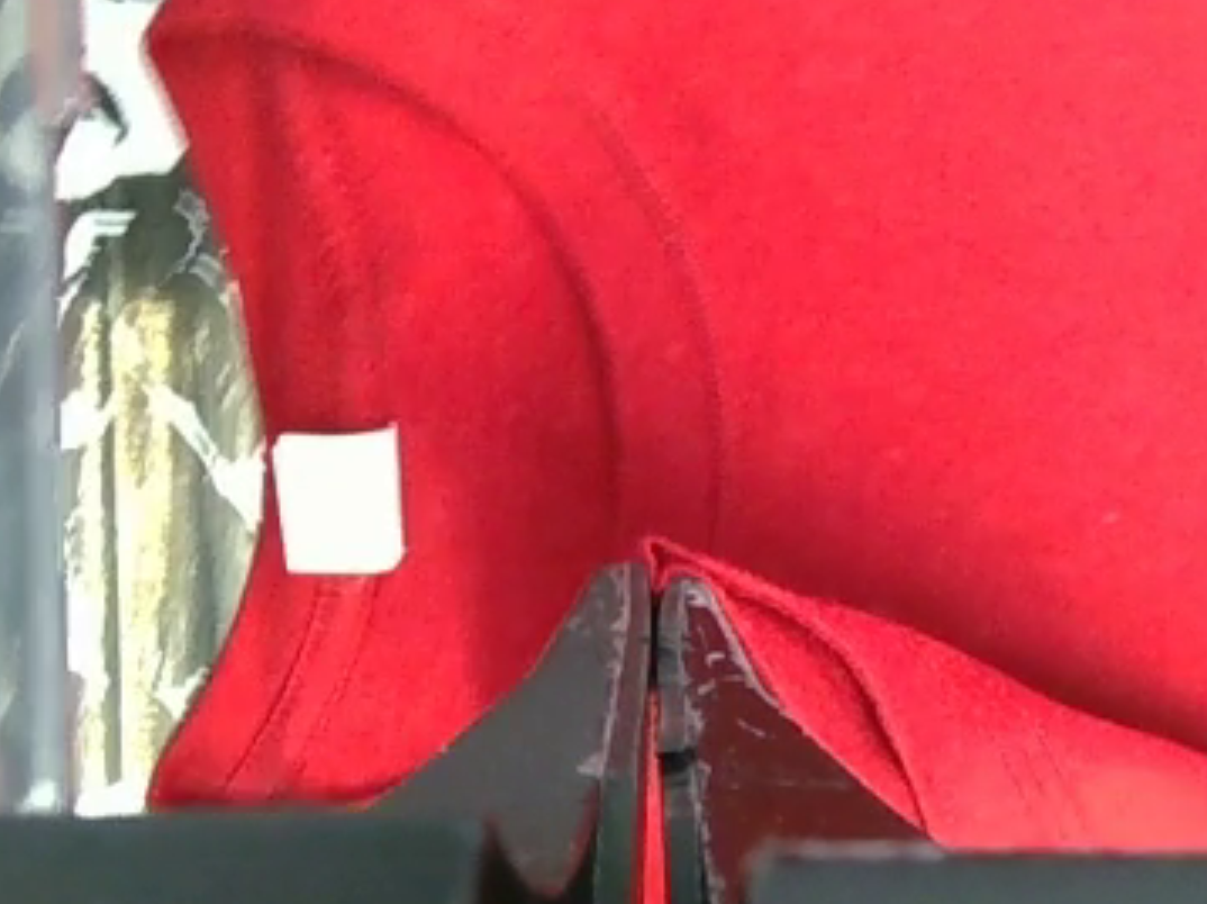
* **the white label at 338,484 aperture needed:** 0.022 m
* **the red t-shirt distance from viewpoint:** 0.268 m
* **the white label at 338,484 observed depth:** 0.240 m
